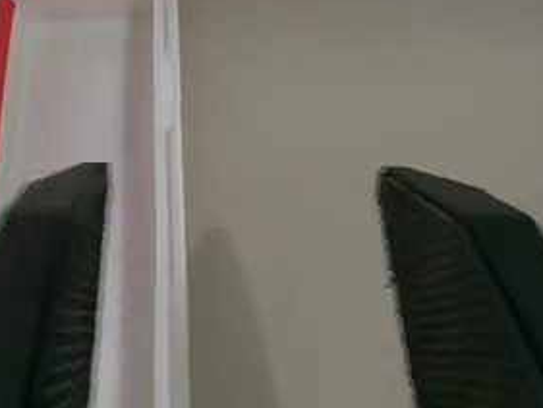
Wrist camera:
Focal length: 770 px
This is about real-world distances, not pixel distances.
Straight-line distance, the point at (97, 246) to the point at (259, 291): 2 inches.
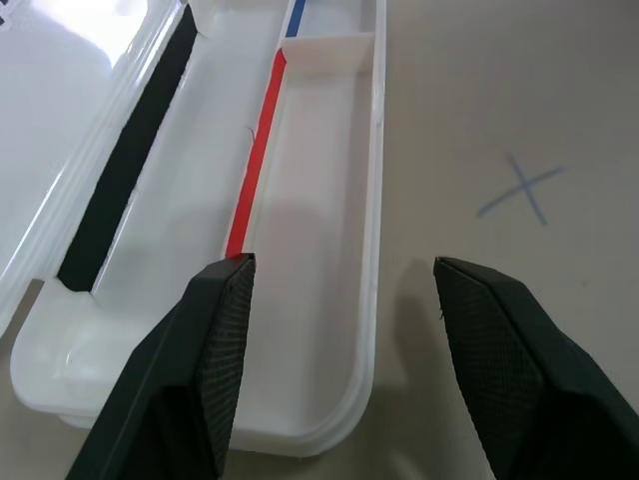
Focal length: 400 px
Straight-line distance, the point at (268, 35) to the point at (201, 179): 3 inches.
